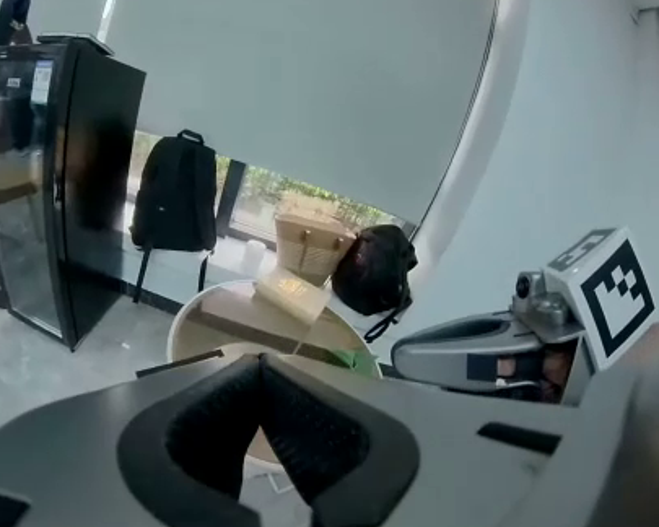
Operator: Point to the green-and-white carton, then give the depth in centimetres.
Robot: I can't tell, because I don't see any green-and-white carton.
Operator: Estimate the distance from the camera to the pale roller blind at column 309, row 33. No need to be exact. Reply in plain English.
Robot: Estimated at 83 cm.
